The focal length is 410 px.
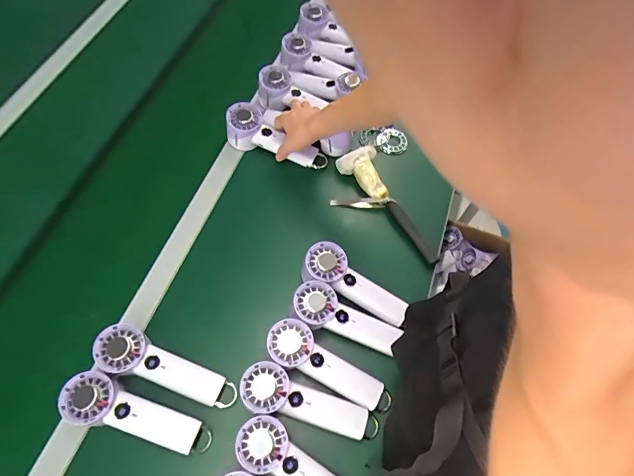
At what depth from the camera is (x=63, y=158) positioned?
1390 millimetres

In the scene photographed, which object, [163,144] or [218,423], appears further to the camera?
[163,144]

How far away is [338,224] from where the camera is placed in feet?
2.573

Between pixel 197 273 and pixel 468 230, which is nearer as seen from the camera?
pixel 197 273

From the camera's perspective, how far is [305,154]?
0.769 m

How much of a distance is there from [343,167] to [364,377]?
0.379 m

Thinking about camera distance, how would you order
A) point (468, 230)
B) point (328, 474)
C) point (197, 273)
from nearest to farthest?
point (328, 474) → point (197, 273) → point (468, 230)

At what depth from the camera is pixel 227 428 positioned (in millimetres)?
563

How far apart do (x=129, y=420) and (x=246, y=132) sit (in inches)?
19.54

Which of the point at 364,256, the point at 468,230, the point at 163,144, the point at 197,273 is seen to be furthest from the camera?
the point at 163,144

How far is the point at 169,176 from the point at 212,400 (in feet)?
4.117

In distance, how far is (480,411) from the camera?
340mm

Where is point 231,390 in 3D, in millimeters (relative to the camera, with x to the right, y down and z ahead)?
(-120, 215, 577)

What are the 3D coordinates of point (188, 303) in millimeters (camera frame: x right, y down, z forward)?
(-223, 113, 713)

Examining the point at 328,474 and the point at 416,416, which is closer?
the point at 416,416

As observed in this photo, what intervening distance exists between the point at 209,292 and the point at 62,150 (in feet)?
3.182

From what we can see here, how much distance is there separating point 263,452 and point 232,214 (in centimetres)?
39.3

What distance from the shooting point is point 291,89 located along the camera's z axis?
32.78 inches

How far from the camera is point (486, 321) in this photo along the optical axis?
36.2cm

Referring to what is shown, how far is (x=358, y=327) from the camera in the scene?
610 millimetres

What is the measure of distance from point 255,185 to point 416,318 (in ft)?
1.362

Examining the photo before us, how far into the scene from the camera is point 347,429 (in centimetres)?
55.4

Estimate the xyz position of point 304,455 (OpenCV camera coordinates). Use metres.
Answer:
(-0.016, 0.278, 0.523)
